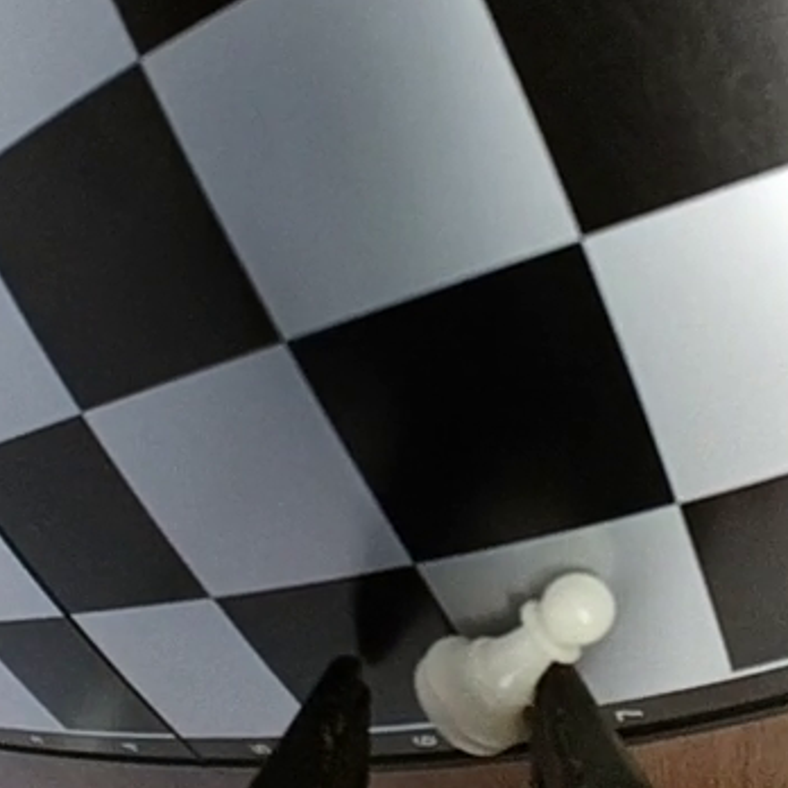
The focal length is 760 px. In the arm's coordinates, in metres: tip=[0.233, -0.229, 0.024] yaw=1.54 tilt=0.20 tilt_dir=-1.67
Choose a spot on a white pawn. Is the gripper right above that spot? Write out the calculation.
White pawn: at (476, 684)
Going straight down, the gripper lands at: (452, 694)
Error right in the image: about 0.004 m
Error up in the image: about 0.010 m
Image right, in the arm's axes = (cos(yaw), sin(yaw)) = (cos(1.54), sin(1.54)) = (0.031, 1.000)
Image up, in the arm's axes = (-sin(yaw), cos(yaw)) = (-1.000, 0.031)
Move = error right * image right + error up * image up = 0.004 * (0.031, 1.000) + 0.010 * (-1.000, 0.031) = (-0.010, 0.004) m
New position = tip + move = (0.233, -0.229) + (-0.010, 0.004) = (0.223, -0.225) m
Distance to move = sqrt((-0.010)^2 + 0.004^2) = 0.011 m
Lined up (within 0.02 m)? 0.011 < 0.02, so yes
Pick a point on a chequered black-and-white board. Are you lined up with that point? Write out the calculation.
Chequered black-and-white board: at (311, 195)
Going straight down, the gripper lands at: (452, 694)
Error right in the image: about -0.014 m
Error up in the image: about 0.067 m
Image right, in the arm's axes = (cos(yaw), sin(yaw)) = (cos(1.54), sin(1.54)) = (0.031, 1.000)
Image up, in the arm's axes = (-sin(yaw), cos(yaw)) = (-1.000, 0.031)
Move = error right * image right + error up * image up = -0.014 * (0.031, 1.000) + 0.067 * (-1.000, 0.031) = (-0.067, -0.012) m
New position = tip + move = (0.233, -0.229) + (-0.067, -0.012) = (0.166, -0.241) m
Distance to move = sqrt((-0.067)^2 + (-0.012)^2) = 0.068 m
Lined up (within 0.02 m)? 0.068 >= 0.02, so no
